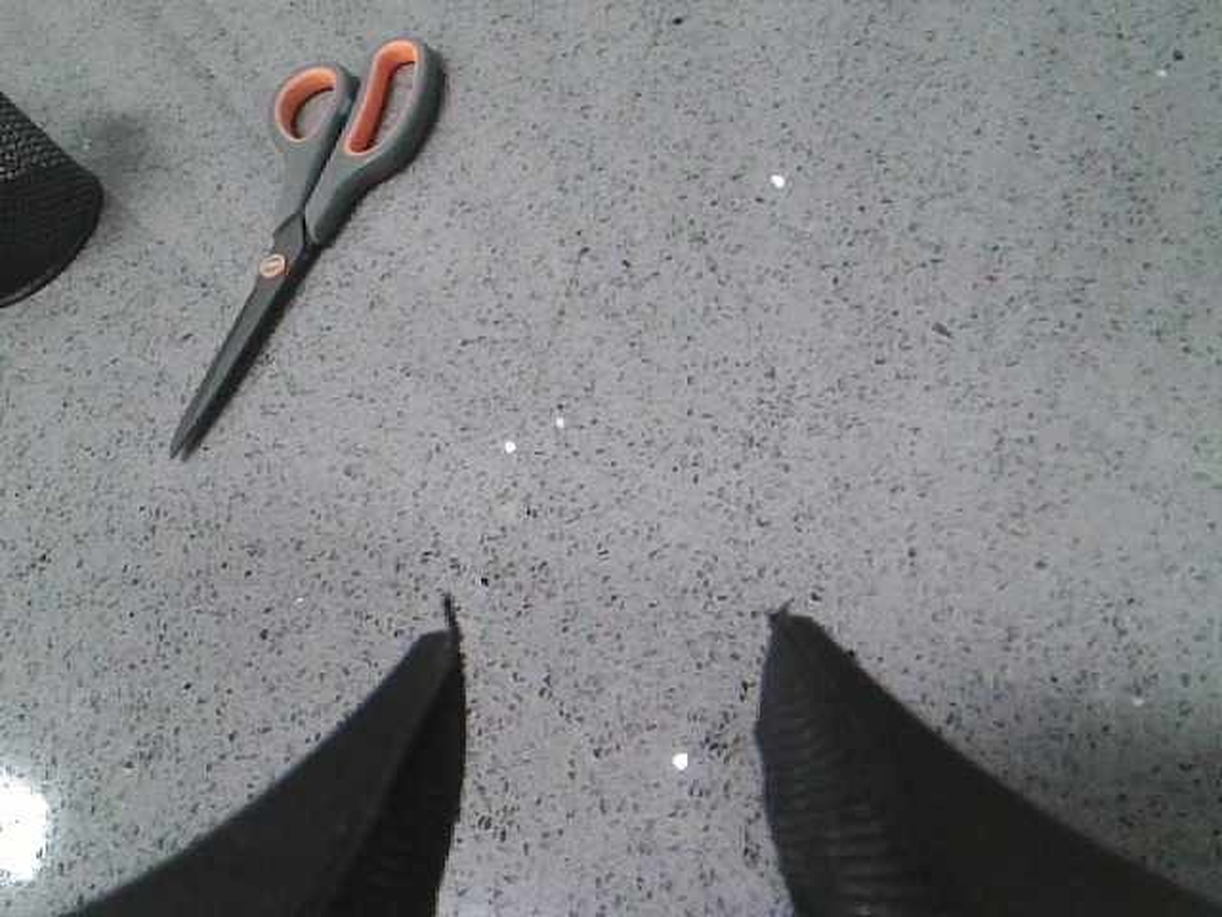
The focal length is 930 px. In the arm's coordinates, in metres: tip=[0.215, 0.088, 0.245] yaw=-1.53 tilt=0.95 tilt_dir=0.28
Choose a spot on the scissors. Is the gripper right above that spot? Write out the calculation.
Scissors: at (337, 161)
Where the gripper would land: (802, 842)
Offset right in the image ≈ -0.147 m
Offset up in the image ≈ 0.260 m
Image right, in the arm's axes = (cos(yaw), sin(yaw)) = (cos(-1.53), sin(-1.53)) = (0.041, -0.999)
Image up, in the arm's axes = (-sin(yaw), cos(yaw)) = (0.999, 0.041)
Move = offset right × image right + offset up × image up = -0.147 × (0.041, -0.999) + 0.260 × (0.999, 0.041) = (0.254, 0.158) m
New position = tip + move = (0.215, 0.088) + (0.254, 0.158) = (0.469, 0.246) m
Distance to move = √(0.254² + 0.158²) = 0.299 m
Lined up (within 0.02 m)? 0.299 ≥ 0.02, so no
